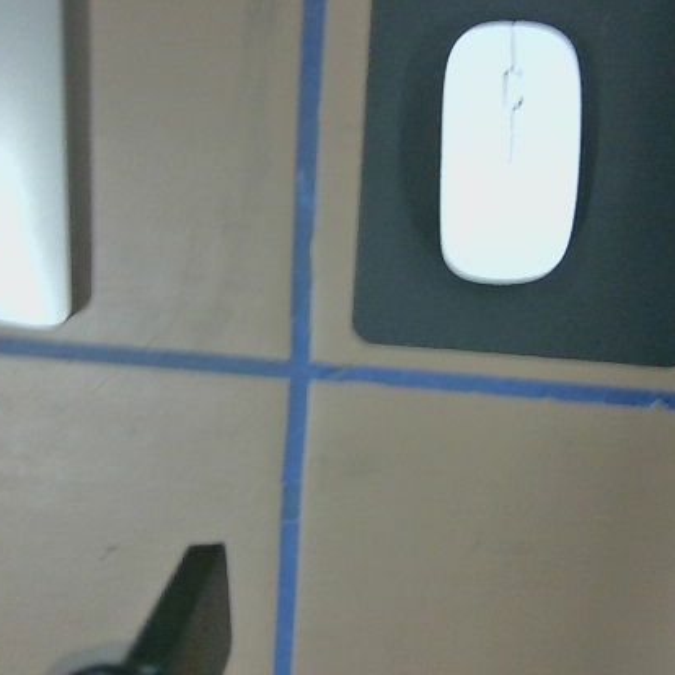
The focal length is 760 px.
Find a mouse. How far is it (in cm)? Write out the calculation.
Pixel: (512, 92)
Opposite edges: (507, 284), (513, 22)
Size in pixels = √((513 - 507)² + (284 - 22)²) = 262 px
Actual size ≈ 11.2 cm
Depth = focal length × actual size / size in pixels = 760 × 11.2 / 262 = 32.5 cm
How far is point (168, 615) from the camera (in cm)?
11.9
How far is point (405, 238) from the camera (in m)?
0.353
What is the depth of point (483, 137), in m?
0.317
